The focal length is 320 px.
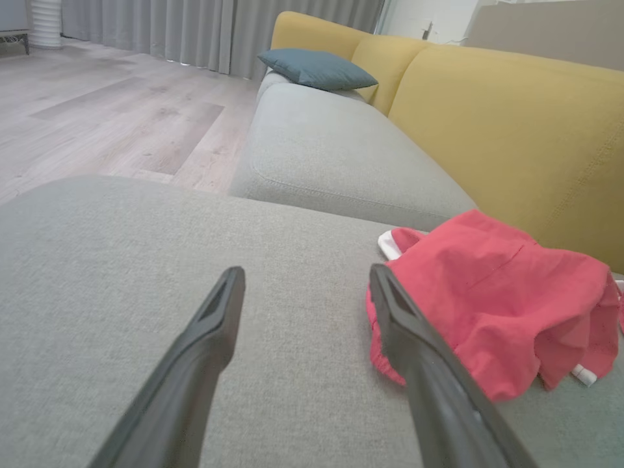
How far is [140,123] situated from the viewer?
62.25 inches

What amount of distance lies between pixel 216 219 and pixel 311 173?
300mm

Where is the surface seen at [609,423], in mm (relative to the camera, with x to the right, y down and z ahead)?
(241, 153, 241)

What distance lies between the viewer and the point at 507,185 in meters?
0.728

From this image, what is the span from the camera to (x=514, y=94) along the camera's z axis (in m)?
0.776

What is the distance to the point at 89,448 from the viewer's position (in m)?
0.154

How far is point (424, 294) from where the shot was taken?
0.728 ft

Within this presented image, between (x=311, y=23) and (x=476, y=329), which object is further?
(x=311, y=23)

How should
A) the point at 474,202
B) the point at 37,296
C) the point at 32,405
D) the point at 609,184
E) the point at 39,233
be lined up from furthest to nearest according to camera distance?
1. the point at 474,202
2. the point at 609,184
3. the point at 39,233
4. the point at 37,296
5. the point at 32,405

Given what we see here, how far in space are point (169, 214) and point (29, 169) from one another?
1.020 metres

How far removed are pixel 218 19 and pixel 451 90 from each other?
294.7 cm

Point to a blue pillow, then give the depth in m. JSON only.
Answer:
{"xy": [318, 69], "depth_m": 1.557}

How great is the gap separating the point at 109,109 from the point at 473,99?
170.1cm

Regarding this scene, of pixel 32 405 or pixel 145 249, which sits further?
pixel 145 249

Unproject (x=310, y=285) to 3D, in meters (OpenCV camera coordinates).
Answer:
(-0.001, 0.048, 0.295)

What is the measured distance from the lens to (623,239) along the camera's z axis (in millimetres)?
641

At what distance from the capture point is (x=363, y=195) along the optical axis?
62.9 cm

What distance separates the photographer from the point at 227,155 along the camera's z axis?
1.515 metres
